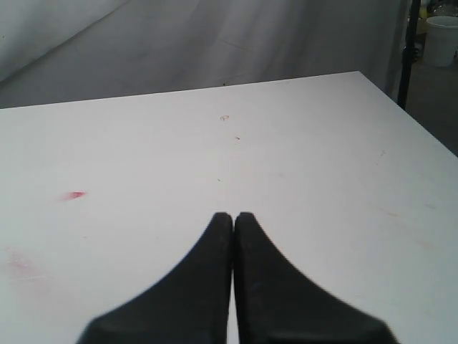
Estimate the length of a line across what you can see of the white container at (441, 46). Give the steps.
Physical size ≈ 34.5 cm
Opposite edges: (440, 16), (440, 66)
Size in the image = 66 − 16 = 50 px
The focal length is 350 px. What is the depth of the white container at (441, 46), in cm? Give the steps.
Depth = focal length × physical size ÷ size in the image = 350 × 34.5 ÷ 50 = 241.5 cm
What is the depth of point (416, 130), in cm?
49.6
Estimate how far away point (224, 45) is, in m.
0.944
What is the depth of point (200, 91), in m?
0.668
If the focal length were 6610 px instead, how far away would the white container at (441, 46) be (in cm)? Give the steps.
Depth = focal length × physical size ÷ size in the image = 6610 × 34.5 ÷ 50 = 4560.9 cm
